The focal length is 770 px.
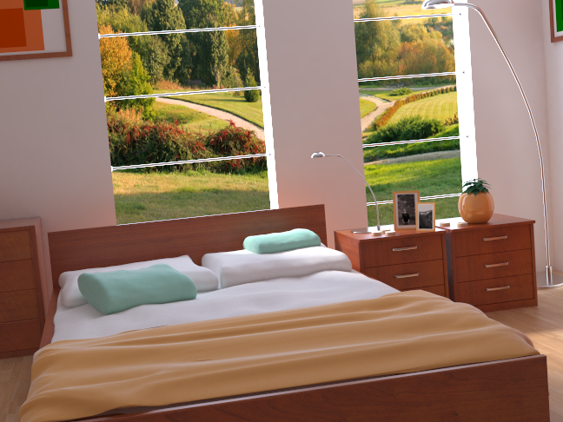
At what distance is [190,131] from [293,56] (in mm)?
2146

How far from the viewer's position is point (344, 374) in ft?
6.95

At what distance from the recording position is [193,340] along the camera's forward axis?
8.08 feet

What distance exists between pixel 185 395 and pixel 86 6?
2570 mm

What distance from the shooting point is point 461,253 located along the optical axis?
12.5 feet

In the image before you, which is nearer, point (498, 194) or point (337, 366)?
point (337, 366)

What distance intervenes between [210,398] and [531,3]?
135 inches

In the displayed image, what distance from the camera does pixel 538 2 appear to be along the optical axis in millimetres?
4552

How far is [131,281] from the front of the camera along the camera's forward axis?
3073 mm

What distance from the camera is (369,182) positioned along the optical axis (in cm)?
642

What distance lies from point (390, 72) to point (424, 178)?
2.98 feet

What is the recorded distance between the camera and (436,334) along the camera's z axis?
2377mm

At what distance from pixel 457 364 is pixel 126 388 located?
91 cm

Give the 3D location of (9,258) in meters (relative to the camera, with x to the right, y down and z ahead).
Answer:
(-1.28, 0.22, 3.55)

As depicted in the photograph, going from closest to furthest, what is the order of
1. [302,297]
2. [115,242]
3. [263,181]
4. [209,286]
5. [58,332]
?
[58,332] → [302,297] → [209,286] → [115,242] → [263,181]

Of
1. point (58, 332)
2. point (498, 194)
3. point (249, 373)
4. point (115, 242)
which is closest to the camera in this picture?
point (249, 373)

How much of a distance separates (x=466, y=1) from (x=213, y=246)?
6.65 feet

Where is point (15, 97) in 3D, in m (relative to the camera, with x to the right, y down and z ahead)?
(-1.37, -0.58, 3.87)

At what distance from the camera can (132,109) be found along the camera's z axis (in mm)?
6059

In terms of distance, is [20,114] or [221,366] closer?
[221,366]

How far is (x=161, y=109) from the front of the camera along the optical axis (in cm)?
612

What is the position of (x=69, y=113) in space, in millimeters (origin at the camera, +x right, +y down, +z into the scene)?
(-1106, -511, 3949)

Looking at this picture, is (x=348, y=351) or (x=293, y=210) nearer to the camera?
(x=348, y=351)
